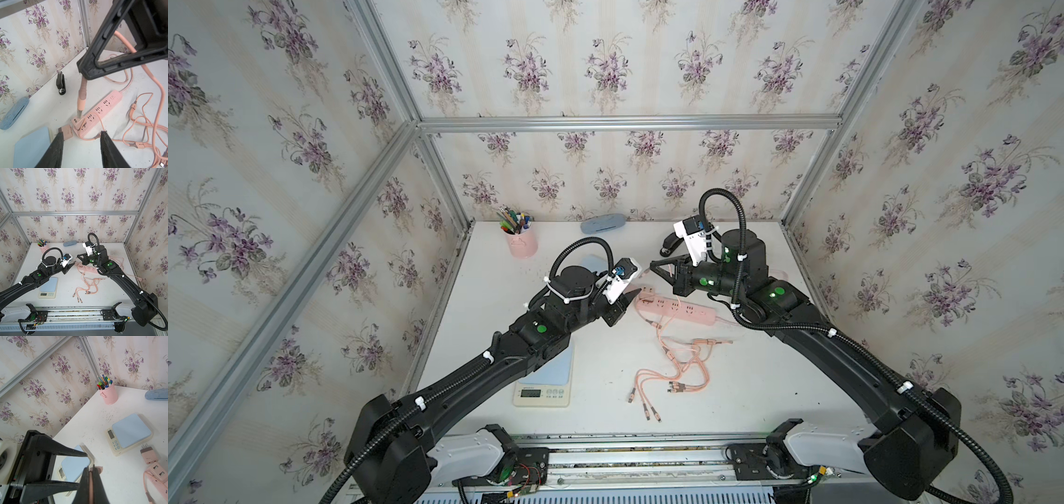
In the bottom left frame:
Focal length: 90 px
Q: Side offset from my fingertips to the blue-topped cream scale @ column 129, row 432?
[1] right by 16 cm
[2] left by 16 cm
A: [1]
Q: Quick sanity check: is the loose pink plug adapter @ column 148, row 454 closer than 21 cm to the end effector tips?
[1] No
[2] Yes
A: [1]
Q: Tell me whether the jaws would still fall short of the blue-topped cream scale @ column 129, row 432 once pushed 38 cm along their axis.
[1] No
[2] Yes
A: [1]
